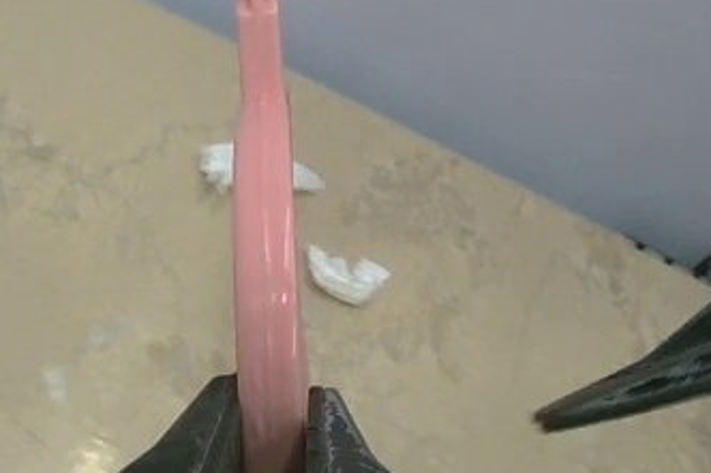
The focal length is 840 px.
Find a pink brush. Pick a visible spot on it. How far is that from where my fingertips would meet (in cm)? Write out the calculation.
Where the fingertips would meet: at (275, 403), depth ≈ 14.8 cm
Pink brush: at (273, 364), depth ≈ 13.2 cm
Forward = object depth - fingertip depth = 13.2 - 14.8 = -1.6 cm
Right of the fingertips ≈ 0.0 cm
Down from the fingertips ≈ -0.9 cm
Distance = √(forward² + right² + down²) = √((-1.6)² + 0.0² + (-0.9)²) = 1.8 cm
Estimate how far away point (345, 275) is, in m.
0.562
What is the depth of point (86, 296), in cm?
50.0
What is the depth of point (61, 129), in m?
0.563
